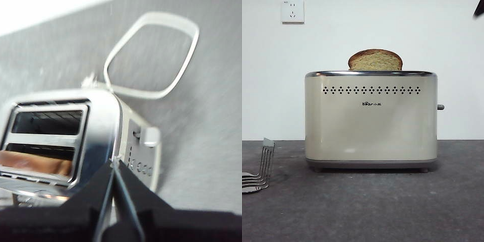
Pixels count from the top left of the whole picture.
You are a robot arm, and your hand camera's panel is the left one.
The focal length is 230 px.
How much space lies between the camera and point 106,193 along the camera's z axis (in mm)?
91

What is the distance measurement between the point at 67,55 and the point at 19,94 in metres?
0.198

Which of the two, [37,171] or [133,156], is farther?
[133,156]

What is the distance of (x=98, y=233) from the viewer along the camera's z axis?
0.076 m

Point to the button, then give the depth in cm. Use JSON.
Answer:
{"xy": [149, 136], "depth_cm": 29.1}

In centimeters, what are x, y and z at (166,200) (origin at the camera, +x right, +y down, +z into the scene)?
(7.8, 13.7, 39.4)

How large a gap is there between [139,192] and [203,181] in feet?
1.050

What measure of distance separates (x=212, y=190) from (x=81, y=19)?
56.9cm

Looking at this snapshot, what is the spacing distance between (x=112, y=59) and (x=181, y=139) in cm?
27.0

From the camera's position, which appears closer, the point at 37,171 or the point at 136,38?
the point at 37,171

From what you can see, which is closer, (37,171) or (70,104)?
(37,171)

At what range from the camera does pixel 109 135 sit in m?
0.274

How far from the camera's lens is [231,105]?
1.294 ft

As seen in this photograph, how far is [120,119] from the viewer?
279 millimetres

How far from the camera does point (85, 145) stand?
28.5 centimetres

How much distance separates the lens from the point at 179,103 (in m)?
0.440

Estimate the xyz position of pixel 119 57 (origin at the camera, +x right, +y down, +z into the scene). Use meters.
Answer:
(-0.004, -0.155, 0.553)

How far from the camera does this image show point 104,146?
0.272 m
